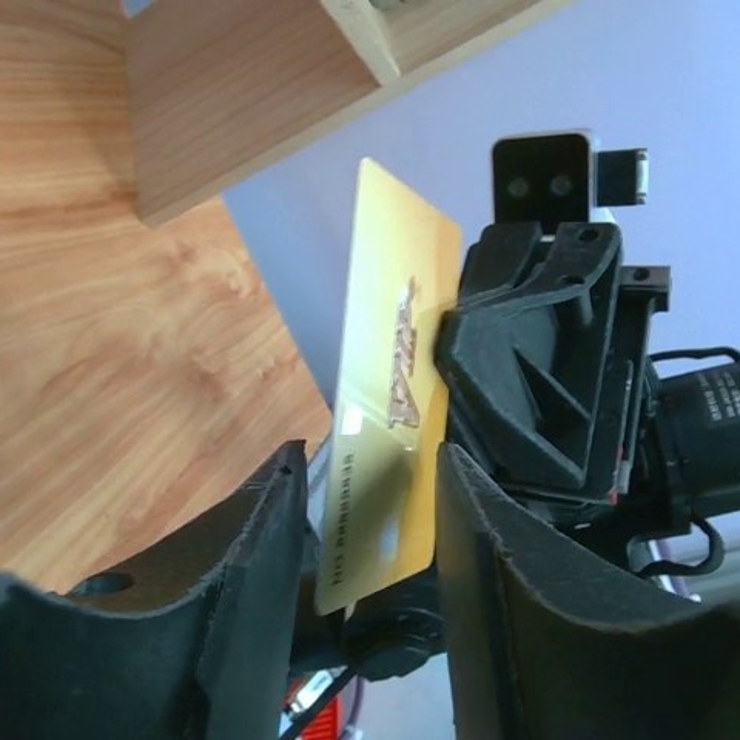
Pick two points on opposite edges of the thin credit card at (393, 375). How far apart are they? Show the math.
True span ≈ 8.6 cm
Endpoints: (372, 593), (412, 191)
Span in pixels = √((412 − 372)² + (593 − 191)²) = 404 px
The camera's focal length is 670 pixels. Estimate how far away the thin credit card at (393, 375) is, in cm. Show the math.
Distance = focal length × true span / span in pixels = 670 × 8.6 / 404 = 14.3 cm
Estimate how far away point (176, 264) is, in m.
0.508
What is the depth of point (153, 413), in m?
0.427
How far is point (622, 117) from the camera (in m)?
0.560
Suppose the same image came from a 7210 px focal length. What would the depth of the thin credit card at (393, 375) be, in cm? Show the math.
Distance = focal length × true span / span in pixels = 7210 × 8.6 / 404 = 153.5 cm
